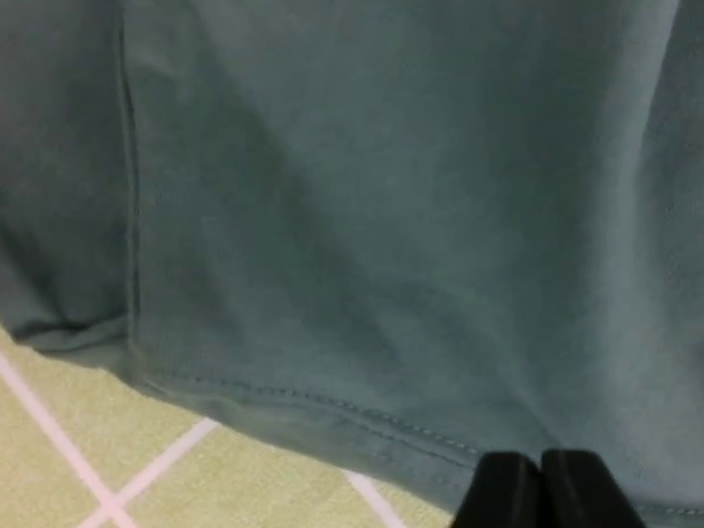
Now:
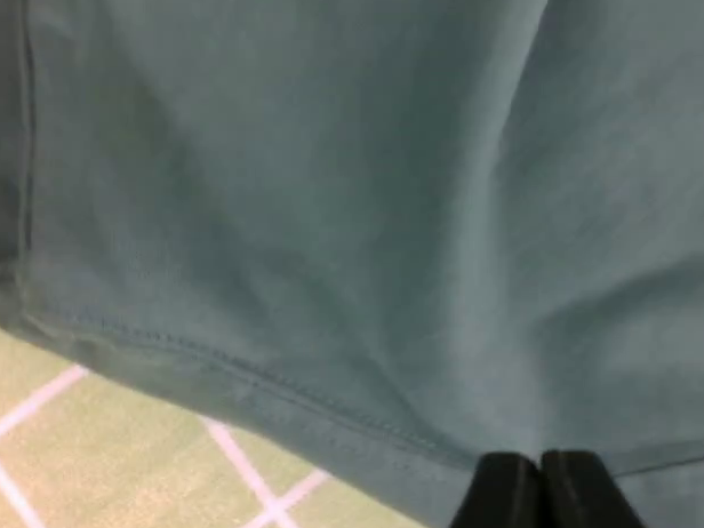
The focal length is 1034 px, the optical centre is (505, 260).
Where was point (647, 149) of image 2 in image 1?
out of view
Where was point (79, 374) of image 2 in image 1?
[210, 427]
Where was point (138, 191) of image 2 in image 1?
[251, 233]
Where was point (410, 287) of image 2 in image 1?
[554, 314]
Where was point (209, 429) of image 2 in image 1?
[350, 479]
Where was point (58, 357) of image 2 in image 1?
[187, 411]
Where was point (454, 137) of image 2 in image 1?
[591, 141]
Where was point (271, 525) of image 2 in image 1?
out of view
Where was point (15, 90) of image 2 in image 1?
[122, 130]
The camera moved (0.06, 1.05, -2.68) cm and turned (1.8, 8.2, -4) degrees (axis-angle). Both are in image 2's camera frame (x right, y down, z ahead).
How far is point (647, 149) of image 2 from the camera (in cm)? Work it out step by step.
Same point in image 1: out of view, so can't triangulate
Depth by eye: about 23.4 cm
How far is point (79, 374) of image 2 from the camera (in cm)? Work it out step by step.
Same point in image 1: (210, 427)
Lens distortion: small
Corrected for the turn = (210, 427) rotated by (-1.8, -8.2, 4) degrees = (27, 443)
Disparity in y = 443 - 374 = 69 px
Pixels from centre = 443 - 260 = 183 px
Depth = (focal length * move down - pixels from centre * move ahead) / disparity = (1034 * 1.05 - 183 * (-2.68)) / 69 = (1085.7 - (-490.44)) / 69 = 1576.14 / 69 = 22.8 cm
